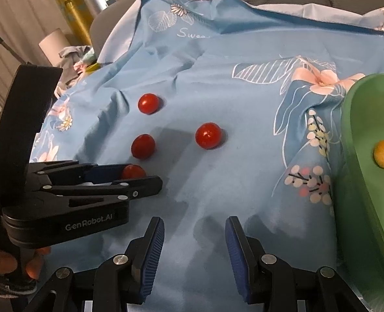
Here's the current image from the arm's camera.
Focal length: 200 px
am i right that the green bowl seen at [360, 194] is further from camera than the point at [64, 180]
No.
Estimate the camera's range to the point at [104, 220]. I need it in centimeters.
~10.7 centimeters.
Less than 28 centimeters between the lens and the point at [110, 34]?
No.
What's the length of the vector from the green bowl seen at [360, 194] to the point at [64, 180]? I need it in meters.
~0.212 meters.
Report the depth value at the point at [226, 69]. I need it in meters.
~0.248 meters.
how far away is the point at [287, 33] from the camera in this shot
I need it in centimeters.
~35.0 centimeters.
